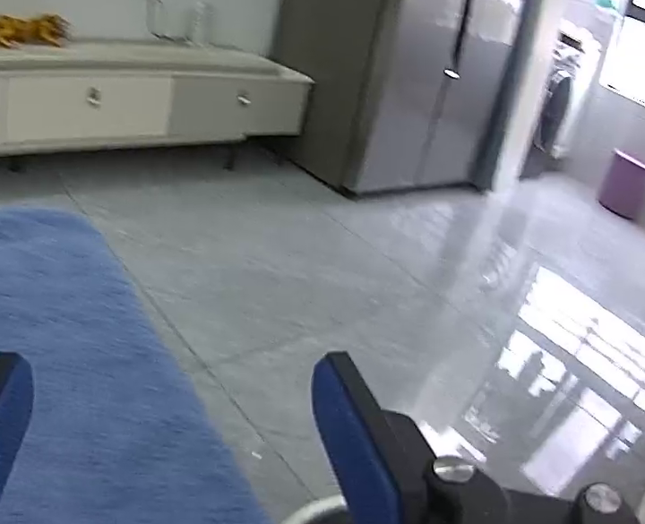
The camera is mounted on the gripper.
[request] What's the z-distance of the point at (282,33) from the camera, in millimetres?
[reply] Around 2138 mm.
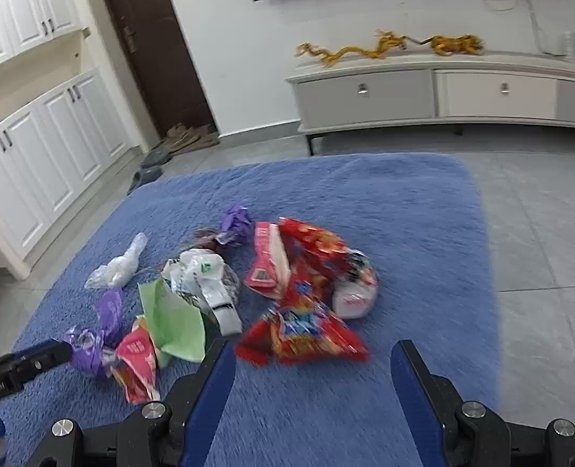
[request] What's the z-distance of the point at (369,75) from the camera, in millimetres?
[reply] Around 1260 mm.
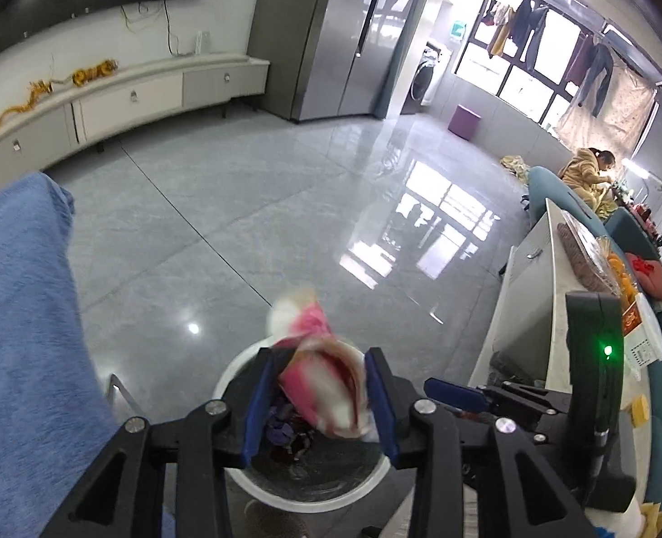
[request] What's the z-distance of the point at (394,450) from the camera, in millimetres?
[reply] Around 62 mm.
